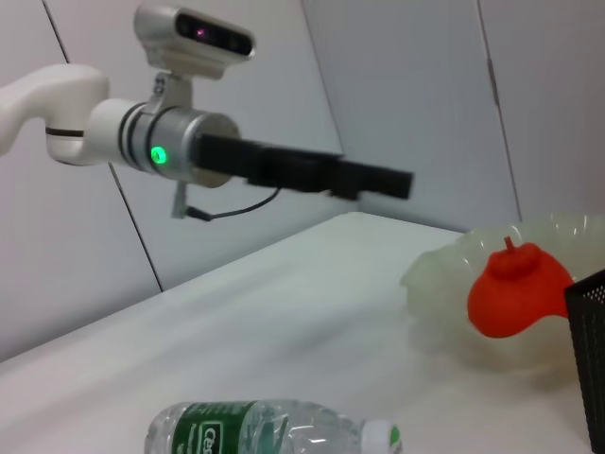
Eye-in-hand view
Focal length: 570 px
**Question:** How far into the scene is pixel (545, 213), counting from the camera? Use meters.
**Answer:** Pixel (545, 213) is at a depth of 0.600 meters.

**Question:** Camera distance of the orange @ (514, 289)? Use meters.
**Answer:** The z-distance from the camera to the orange @ (514, 289) is 0.451 meters.

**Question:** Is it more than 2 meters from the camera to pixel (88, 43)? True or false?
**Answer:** false

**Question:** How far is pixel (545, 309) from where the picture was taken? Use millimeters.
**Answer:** The range from the camera to pixel (545, 309) is 438 millimeters.

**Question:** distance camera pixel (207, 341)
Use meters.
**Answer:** The camera sees pixel (207, 341) at a depth of 0.657 meters.

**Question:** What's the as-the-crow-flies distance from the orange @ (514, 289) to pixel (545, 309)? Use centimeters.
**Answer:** From the orange @ (514, 289) to pixel (545, 309) it is 2.7 centimeters.

